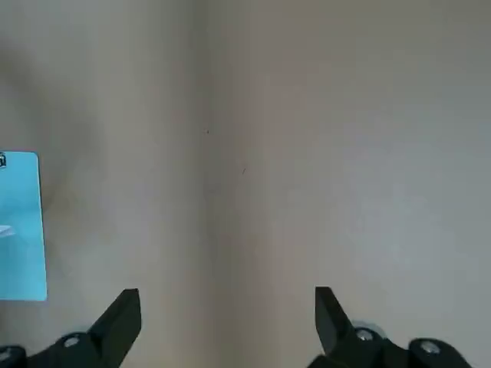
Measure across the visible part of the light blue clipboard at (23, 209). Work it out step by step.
Physical size ≈ 30.2 cm
Opposite edges: (23, 152), (23, 299)
Size in pixels = 299 - 152 = 147 px
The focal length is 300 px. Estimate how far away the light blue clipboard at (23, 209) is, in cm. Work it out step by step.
Distance from the camera = focal length × physical size / size in pixels = 300 × 30.2 / 147 = 61.6 cm
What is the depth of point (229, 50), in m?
0.543
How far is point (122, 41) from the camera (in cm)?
54.5
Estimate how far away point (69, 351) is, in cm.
9.1
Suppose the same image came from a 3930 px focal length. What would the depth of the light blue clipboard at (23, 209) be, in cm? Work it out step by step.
Distance from the camera = focal length × physical size / size in pixels = 3930 × 30.2 / 147 = 807.4 cm
